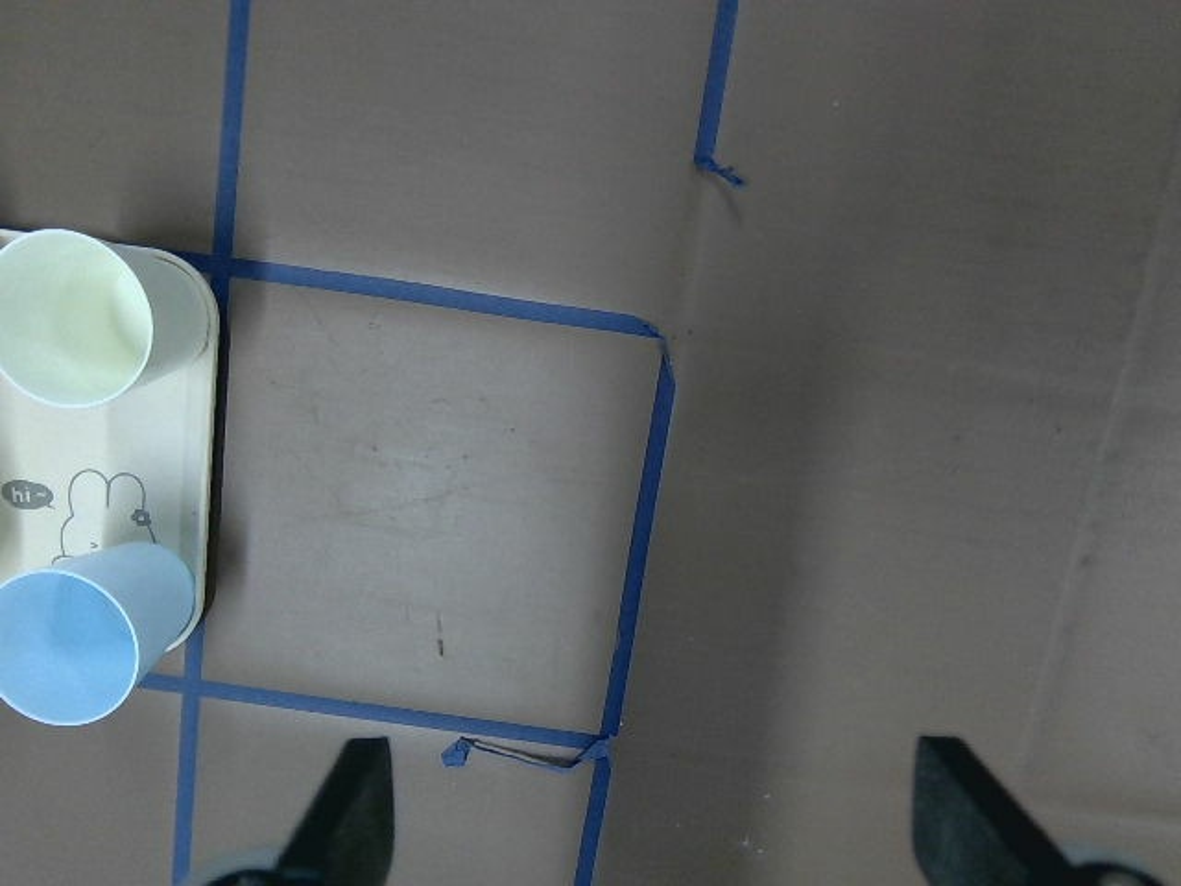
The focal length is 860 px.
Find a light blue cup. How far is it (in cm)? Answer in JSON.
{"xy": [87, 622], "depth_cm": 45.8}
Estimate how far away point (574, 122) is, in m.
0.431
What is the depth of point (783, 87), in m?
0.427
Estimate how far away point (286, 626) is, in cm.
48.1
